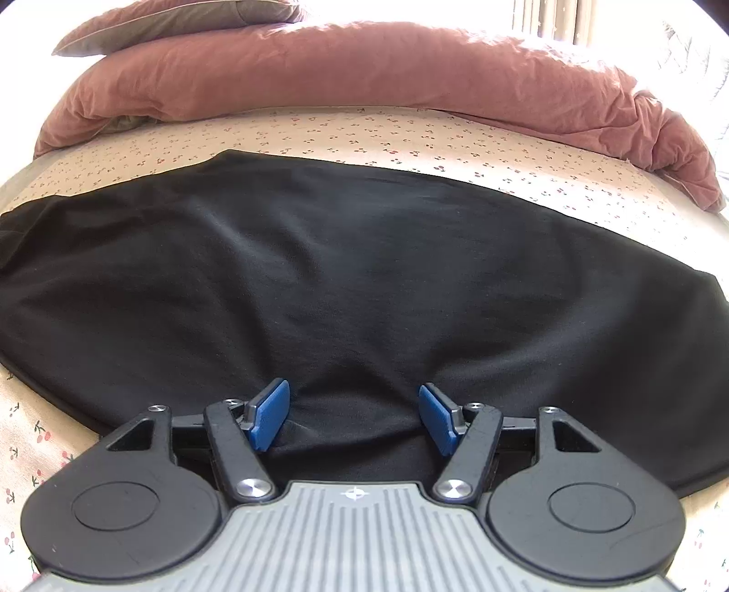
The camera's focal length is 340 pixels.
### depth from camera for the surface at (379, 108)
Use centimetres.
about 52.5 centimetres

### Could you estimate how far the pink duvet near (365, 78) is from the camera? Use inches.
about 18.0 inches

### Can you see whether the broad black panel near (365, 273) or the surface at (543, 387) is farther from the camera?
the broad black panel near (365, 273)

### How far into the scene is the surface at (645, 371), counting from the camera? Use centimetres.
about 15.8 centimetres

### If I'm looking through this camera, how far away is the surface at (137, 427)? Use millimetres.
about 73 millimetres

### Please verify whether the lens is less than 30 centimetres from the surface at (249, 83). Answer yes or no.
no

